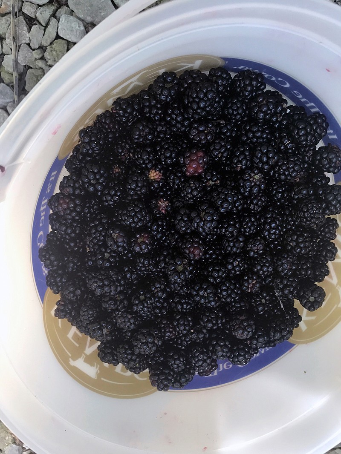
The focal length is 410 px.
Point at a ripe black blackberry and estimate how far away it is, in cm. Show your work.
Location: (203, 101)
Endpoints: (187, 87), (220, 115)
Apparent size = √((220 - 187)² + (115 - 87)²) = 43 px
True size ≈ 2.3 cm
Distance = focal length · true size / apparent size = 410 · 2.3 / 43 = 21.9 cm
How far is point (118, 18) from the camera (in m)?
0.173
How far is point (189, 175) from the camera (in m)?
0.232
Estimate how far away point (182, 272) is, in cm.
23.7
